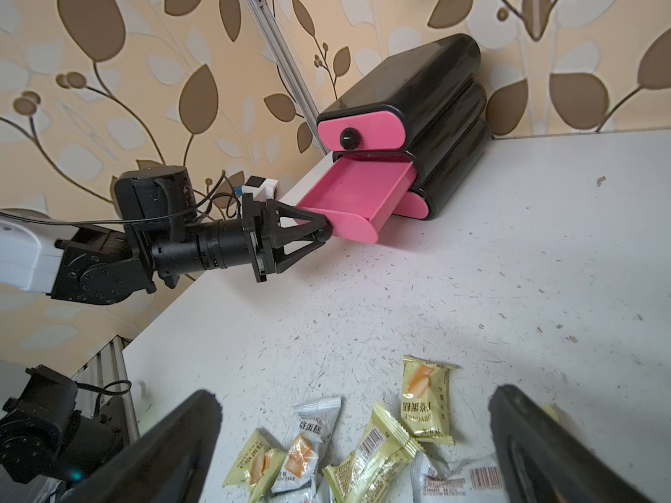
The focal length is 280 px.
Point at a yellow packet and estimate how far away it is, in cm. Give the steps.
Position in the image: (425, 386)
Edges: (401, 399), (449, 400)
Apparent size = √((449 - 401)² + (400 - 399)²) = 48 px
True size ≈ 4.3 cm
Distance = focal length · true size / apparent size = 280 · 4.3 / 48 = 25.1 cm
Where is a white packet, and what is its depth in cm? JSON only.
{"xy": [315, 414], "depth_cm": 31.4}
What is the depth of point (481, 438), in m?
0.24
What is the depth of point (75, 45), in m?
0.52
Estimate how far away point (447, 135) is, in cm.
42.4
